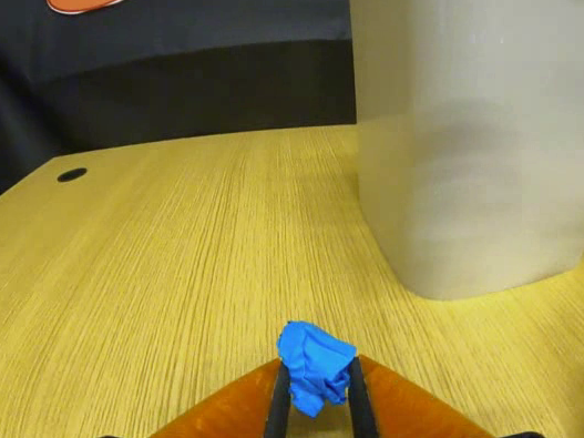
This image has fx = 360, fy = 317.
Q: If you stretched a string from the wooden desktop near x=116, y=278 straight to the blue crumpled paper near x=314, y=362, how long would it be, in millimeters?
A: Roughly 192mm
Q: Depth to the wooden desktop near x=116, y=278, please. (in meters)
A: Roughly 0.254m
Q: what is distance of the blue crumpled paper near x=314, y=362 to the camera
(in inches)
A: Roughly 5.2in
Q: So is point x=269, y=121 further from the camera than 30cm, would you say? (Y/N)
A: Y
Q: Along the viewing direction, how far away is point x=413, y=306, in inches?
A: Roughly 8.3in
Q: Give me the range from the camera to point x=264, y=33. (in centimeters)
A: Roughly 51.6cm
